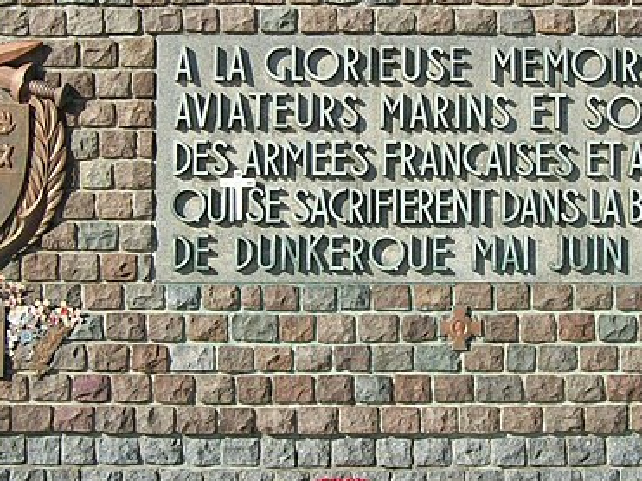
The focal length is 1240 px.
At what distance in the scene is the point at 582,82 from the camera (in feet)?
27.7

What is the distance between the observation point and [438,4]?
8.44m

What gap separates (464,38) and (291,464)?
3.11 metres

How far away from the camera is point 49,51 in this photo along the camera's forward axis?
8537mm

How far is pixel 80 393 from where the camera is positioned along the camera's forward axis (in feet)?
27.8

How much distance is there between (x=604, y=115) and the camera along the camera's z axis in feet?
27.7

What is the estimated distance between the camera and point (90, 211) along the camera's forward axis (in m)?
8.51

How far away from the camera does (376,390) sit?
8344 millimetres

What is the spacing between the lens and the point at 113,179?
335 inches

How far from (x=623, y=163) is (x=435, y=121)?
4.33 feet

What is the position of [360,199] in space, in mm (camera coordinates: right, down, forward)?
(270, -277, 8421)

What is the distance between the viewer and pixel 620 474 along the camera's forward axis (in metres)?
8.31

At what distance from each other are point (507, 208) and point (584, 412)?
1454 mm

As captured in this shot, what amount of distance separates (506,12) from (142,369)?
3456mm

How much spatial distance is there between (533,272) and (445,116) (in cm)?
121

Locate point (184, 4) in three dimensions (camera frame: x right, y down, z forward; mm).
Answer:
(-936, -1620, 8497)

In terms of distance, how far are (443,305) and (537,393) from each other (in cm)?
85

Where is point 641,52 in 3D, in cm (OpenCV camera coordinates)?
(219, -129, 844)
